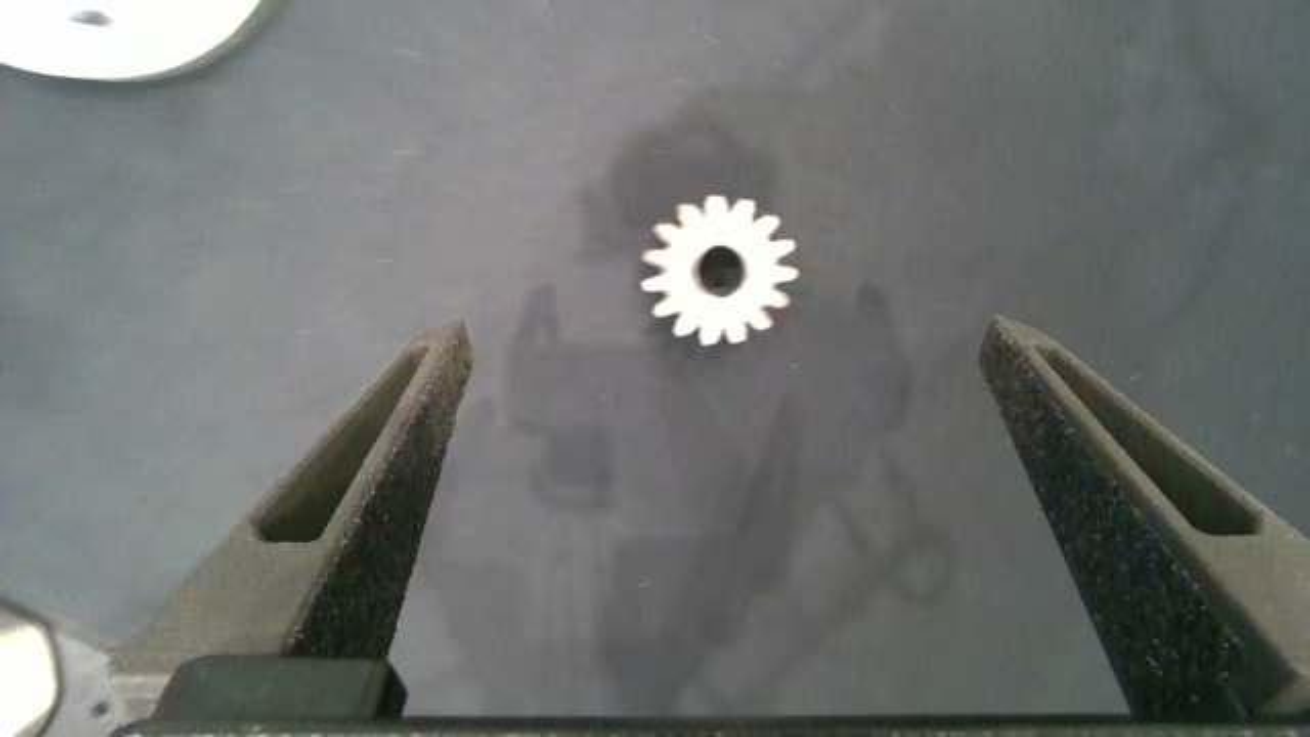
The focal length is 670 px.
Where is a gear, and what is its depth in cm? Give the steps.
Position in the image: (721, 228)
Edges: (664, 271), (797, 271)
Apparent size = 797 − 664 = 133 px
True size ≈ 3.8 cm
Depth = focal length × true size ÷ apparent size = 670 × 3.8 ÷ 133 = 19.1 cm
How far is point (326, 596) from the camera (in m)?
0.073
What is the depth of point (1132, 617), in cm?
8.3
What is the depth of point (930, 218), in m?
0.205
